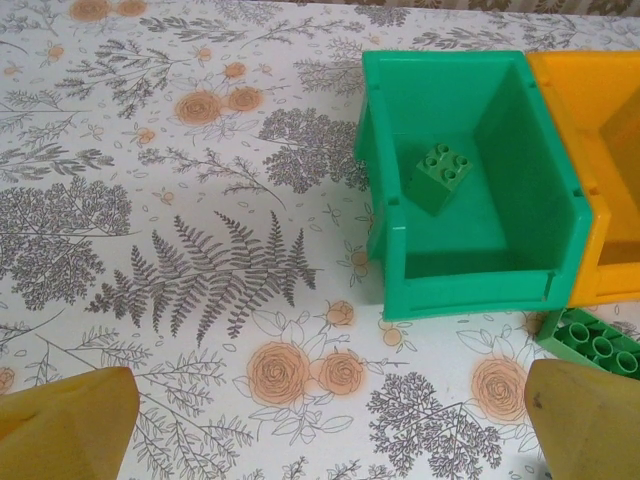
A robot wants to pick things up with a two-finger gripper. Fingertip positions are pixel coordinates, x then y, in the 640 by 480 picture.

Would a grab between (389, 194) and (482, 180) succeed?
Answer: No

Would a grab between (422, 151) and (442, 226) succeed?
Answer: Yes

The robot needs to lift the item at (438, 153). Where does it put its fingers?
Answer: [[406, 166], [464, 207]]

